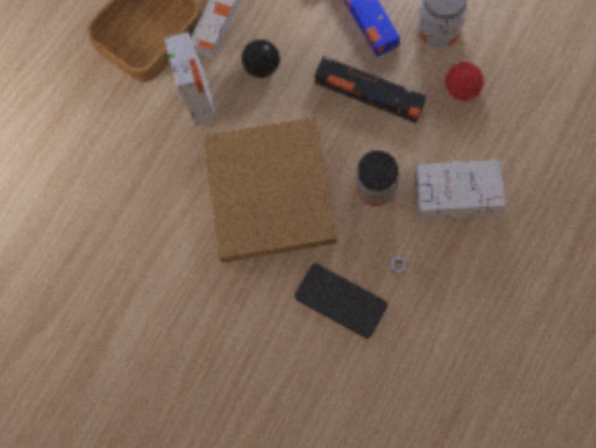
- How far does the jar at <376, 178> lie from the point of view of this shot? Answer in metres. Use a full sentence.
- From the lens, the jar at <376, 178> is about 1.37 metres away.
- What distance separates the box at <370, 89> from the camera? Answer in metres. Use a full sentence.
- Along the camera's viewing axis, the box at <370, 89> is 1.47 metres out.
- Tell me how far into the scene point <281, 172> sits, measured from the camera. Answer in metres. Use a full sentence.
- Seen from the camera, point <281, 172> lies at a depth of 1.45 metres.
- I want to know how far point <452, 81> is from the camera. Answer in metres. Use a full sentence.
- Relative to the camera, point <452, 81> sits at a depth of 1.45 metres.
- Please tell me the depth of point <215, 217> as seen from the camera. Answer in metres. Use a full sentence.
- Looking through the camera, point <215, 217> is about 1.44 metres away.
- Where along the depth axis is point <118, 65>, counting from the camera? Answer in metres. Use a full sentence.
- In this image, the depth of point <118, 65> is roughly 1.53 metres.
